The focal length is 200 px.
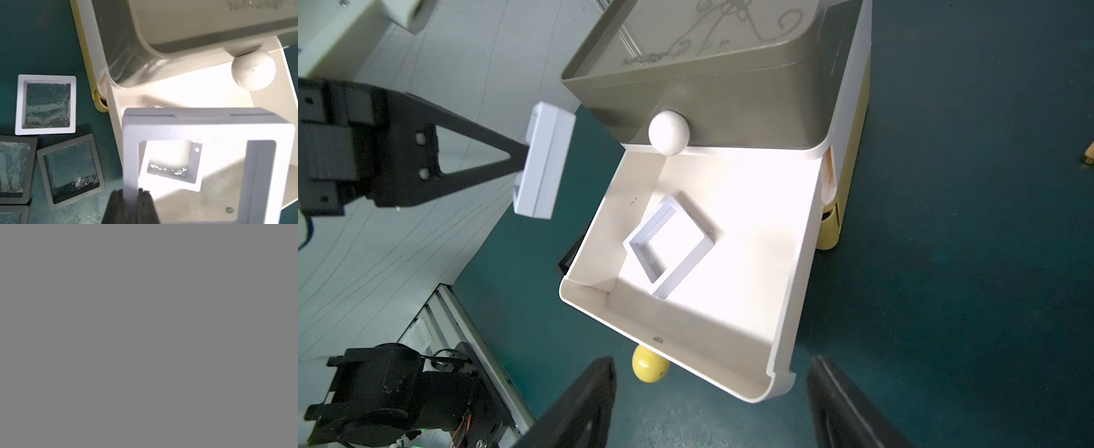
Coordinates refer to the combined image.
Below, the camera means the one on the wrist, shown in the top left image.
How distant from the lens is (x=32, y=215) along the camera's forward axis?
0.814 feet

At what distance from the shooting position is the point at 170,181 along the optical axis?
24.8 centimetres

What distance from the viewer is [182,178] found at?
249 millimetres

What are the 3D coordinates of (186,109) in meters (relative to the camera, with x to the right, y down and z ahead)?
(0.017, -0.001, 0.093)

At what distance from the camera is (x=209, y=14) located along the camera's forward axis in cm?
9.6

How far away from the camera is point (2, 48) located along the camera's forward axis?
0.788ft

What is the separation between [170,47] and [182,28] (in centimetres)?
1.1

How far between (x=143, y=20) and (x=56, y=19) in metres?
0.237

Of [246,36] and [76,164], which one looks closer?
[246,36]

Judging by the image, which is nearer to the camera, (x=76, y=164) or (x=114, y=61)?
(x=114, y=61)

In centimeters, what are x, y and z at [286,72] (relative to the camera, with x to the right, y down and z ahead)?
(14.1, -4.0, 22.0)

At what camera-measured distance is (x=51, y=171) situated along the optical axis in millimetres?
253

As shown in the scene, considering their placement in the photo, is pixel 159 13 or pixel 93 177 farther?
pixel 93 177

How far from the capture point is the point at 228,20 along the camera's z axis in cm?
10.0

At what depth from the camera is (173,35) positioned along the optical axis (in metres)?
0.089

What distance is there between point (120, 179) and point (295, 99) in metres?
0.223
